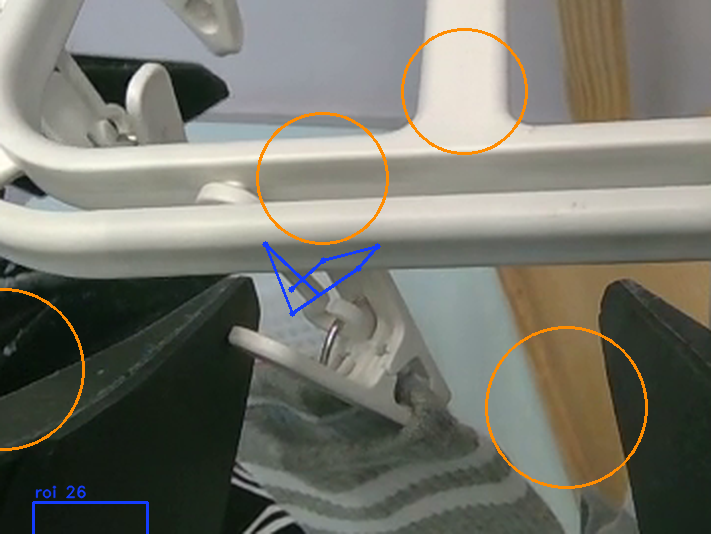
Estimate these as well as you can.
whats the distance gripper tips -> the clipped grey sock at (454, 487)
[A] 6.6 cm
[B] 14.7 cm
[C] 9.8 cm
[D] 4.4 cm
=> D
